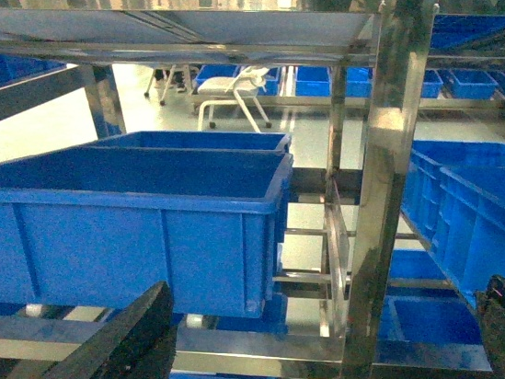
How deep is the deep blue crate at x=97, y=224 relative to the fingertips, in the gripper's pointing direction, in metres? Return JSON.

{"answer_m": 0.315}

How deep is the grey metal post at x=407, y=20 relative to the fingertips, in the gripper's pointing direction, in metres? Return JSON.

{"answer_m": 0.217}

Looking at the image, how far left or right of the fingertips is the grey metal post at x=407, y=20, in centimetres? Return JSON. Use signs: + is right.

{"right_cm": 7.1}

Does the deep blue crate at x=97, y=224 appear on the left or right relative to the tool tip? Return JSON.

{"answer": "left"}

